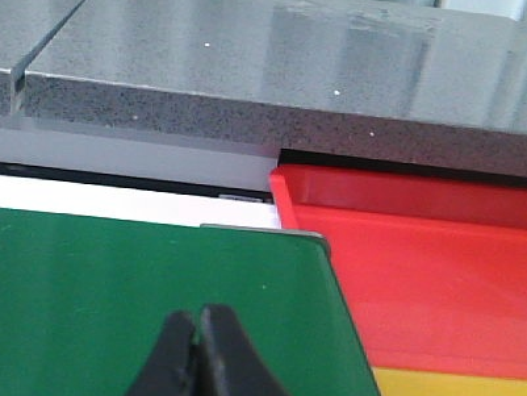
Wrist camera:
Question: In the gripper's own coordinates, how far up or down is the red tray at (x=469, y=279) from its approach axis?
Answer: down: 6.7 inches

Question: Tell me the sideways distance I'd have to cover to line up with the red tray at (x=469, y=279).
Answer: right: 8.0 inches

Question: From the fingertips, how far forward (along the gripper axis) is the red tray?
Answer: ~13.4 inches

